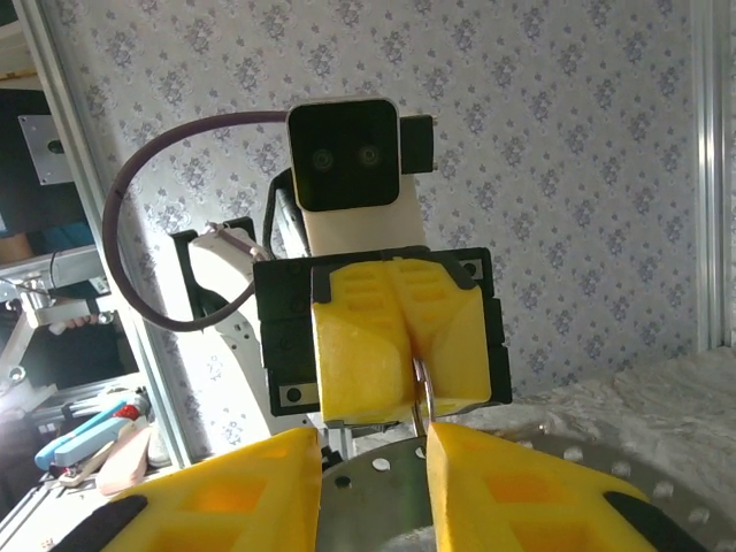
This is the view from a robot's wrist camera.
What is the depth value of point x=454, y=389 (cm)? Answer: About 11.3 cm
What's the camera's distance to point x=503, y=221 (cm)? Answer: About 78.4 cm
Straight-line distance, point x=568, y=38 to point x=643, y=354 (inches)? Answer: About 23.7 in
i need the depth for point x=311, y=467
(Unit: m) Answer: About 0.081 m
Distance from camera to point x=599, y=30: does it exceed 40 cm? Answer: Yes
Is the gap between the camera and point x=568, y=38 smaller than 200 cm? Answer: Yes
